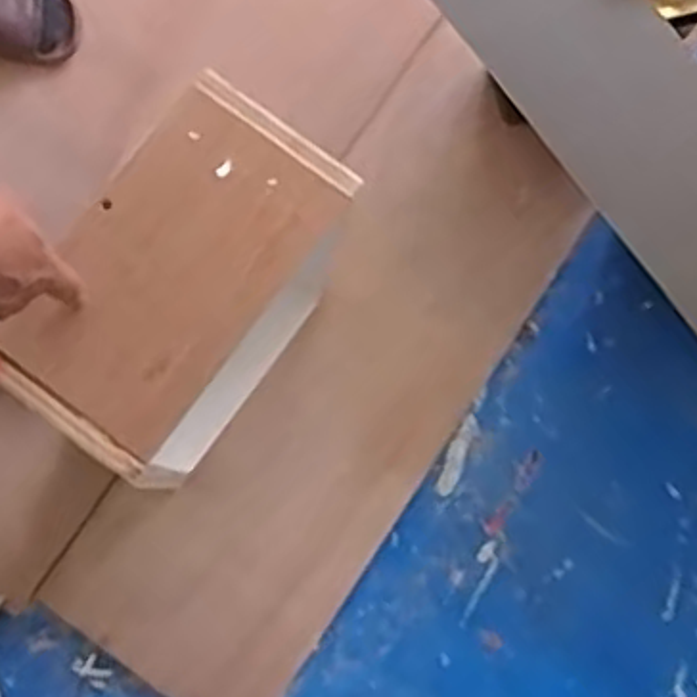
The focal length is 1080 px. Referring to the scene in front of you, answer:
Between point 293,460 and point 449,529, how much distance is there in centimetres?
18.5

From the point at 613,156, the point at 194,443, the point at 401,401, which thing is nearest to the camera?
the point at 613,156

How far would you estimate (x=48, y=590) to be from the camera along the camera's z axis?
1.149 metres

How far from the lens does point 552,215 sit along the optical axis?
1250 millimetres

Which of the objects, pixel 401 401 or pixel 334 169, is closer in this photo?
pixel 334 169

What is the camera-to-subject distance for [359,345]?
1.253 metres

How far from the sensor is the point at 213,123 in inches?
30.63

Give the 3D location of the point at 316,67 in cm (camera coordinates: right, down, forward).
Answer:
(-3.8, -34.1, 129.6)

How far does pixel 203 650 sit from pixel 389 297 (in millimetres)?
440

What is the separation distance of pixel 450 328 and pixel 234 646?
42.2 centimetres

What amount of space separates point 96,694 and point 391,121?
73.0cm

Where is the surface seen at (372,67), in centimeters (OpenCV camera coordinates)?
(2.9, -34.2, 130.4)

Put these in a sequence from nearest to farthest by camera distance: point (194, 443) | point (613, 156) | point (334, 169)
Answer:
point (334, 169), point (613, 156), point (194, 443)

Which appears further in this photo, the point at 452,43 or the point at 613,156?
the point at 452,43

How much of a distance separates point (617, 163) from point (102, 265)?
511 mm

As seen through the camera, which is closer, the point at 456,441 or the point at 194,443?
the point at 194,443

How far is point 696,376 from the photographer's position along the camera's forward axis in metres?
1.238

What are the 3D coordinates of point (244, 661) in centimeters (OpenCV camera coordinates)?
(-10.9, 32.2, 113.8)

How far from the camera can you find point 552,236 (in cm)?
125.6

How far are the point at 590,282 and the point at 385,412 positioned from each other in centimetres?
28.1

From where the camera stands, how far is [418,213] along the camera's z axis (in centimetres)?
128.5

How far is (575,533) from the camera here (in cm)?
120.8

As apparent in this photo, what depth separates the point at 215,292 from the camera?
2.504ft
